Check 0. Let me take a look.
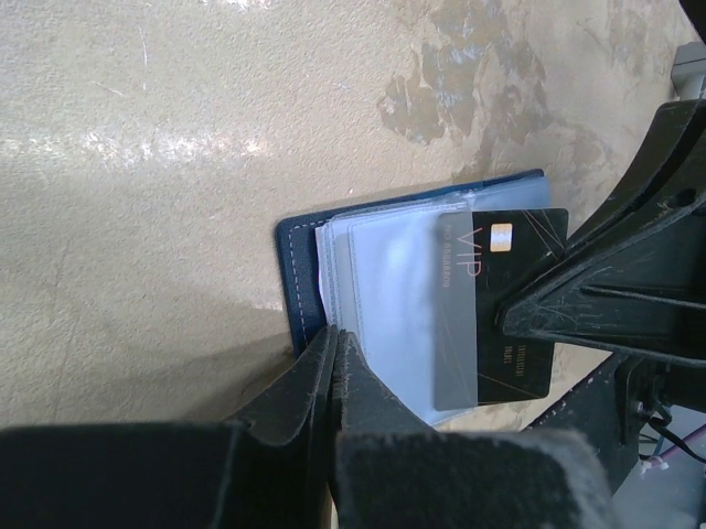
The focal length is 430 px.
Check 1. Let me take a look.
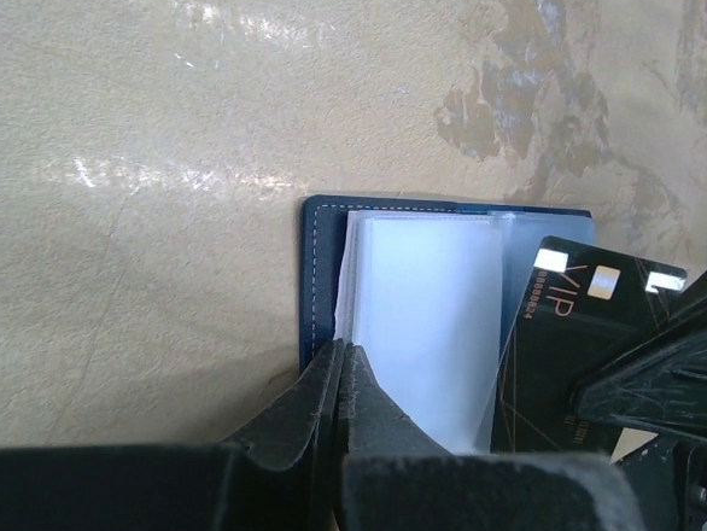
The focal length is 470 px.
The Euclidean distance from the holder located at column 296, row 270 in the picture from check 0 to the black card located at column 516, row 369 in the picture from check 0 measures 10.5 cm.
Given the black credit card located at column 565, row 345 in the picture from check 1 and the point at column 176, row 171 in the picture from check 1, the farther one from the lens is the black credit card located at column 565, row 345 in the picture from check 1.
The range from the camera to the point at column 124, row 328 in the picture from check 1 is 11.8 cm.
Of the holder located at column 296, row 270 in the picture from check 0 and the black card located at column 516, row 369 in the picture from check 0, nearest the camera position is the holder.
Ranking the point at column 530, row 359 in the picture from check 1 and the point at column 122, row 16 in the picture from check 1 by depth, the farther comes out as the point at column 530, row 359 in the picture from check 1.
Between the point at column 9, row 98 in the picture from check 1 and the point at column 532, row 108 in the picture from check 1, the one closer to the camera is the point at column 9, row 98 in the picture from check 1.
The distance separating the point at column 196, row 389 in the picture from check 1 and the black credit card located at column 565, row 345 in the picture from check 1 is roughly 12.9 cm.
